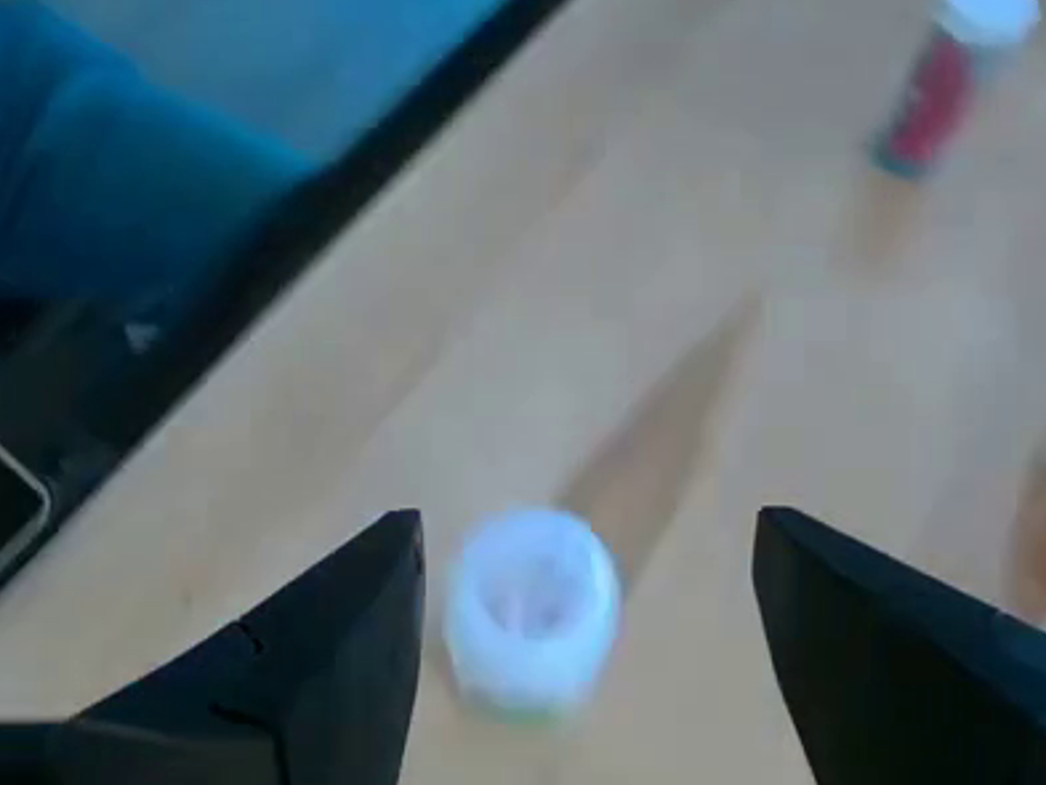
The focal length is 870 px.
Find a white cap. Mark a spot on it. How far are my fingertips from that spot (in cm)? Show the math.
Where the fingertips would meet: at (607, 541), depth ≈ 10.9 cm
White cap: at (988, 17), depth ≈ 24.5 cm
Forward = object depth − fingertip depth = 24.5 − 10.9 = 13.6 cm
Right of the fingertips ≈ 12.3 cm
Down from the fingertips ≈ -12.7 cm
Distance = √(forward² + right² + down²) = √(13.6² + 12.3² + (-12.7)²) = 22.3 cm
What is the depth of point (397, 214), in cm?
28.2
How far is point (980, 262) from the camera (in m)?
0.279
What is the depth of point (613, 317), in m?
0.262
